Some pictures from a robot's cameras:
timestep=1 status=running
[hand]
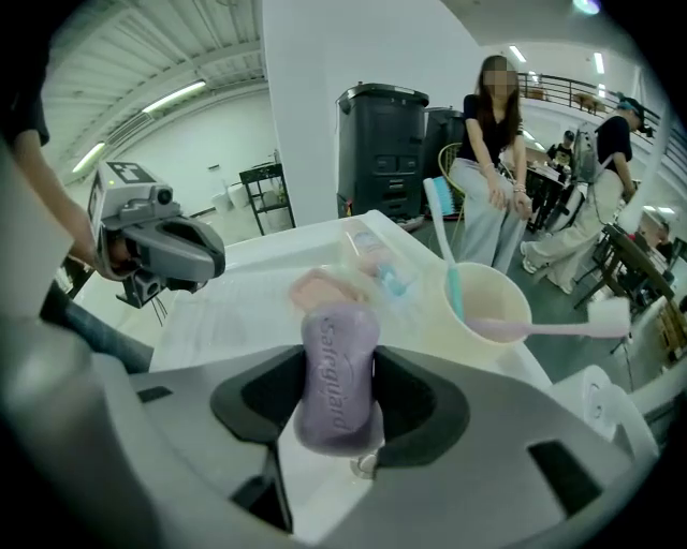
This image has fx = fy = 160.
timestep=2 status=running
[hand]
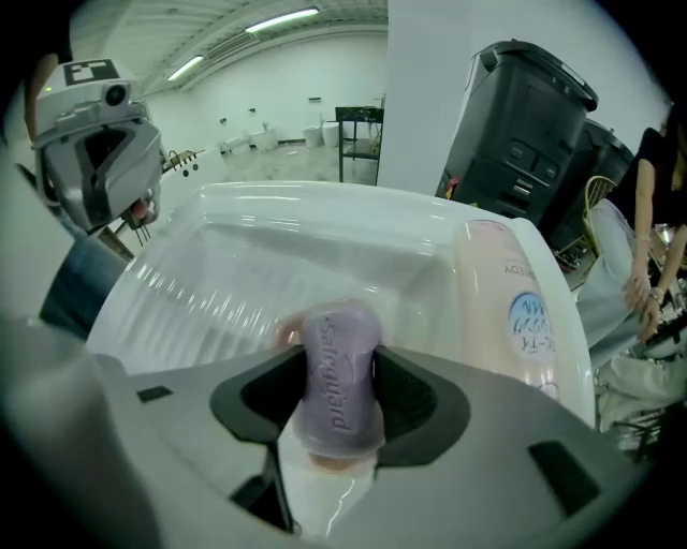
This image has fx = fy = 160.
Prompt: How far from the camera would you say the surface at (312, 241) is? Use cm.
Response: 18.1

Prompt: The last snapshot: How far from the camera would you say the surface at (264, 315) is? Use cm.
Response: 15.5

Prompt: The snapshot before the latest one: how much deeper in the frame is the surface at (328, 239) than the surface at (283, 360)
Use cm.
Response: 29.3

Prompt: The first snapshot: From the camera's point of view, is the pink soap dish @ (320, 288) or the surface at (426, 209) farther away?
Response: surface at (426, 209)

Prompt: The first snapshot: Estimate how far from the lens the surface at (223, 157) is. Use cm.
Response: 281.9

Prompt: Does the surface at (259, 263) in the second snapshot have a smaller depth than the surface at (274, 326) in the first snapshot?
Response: Yes

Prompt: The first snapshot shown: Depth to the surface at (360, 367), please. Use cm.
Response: 7.9

